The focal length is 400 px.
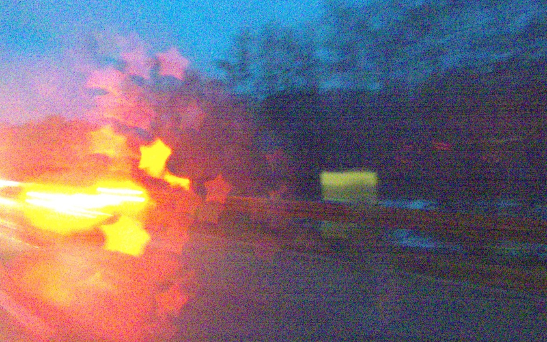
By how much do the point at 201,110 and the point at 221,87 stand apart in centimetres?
635

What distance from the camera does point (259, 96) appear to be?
135 ft

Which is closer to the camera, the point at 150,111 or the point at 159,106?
the point at 159,106

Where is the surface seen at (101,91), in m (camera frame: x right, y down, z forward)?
(-20.12, -9.02, 48.31)

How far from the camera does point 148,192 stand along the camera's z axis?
23.1ft

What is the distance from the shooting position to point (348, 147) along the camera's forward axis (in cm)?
3337

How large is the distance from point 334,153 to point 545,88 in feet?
56.2

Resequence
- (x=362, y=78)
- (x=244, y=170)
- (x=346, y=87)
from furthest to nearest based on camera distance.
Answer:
(x=244, y=170)
(x=346, y=87)
(x=362, y=78)

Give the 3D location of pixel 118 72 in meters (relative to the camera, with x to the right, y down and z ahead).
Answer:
(-18.36, -11.45, 48.78)

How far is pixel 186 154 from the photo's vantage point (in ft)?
143

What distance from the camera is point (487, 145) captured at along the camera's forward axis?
23.1 m

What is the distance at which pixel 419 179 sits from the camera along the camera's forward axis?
22.4 meters

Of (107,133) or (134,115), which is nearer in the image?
(107,133)

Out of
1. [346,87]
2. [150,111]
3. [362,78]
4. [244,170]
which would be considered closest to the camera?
[362,78]

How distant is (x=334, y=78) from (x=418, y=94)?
13.1 meters

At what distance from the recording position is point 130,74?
4942cm

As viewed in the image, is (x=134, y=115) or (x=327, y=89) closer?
(x=327, y=89)

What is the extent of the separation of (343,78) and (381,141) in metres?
6.19

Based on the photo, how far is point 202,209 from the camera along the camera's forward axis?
30.6 feet

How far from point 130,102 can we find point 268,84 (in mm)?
19407

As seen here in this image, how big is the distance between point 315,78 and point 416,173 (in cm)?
1290

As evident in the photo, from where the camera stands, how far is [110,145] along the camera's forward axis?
1989 inches

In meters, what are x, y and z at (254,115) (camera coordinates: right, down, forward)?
(-1.95, -5.61, 42.17)
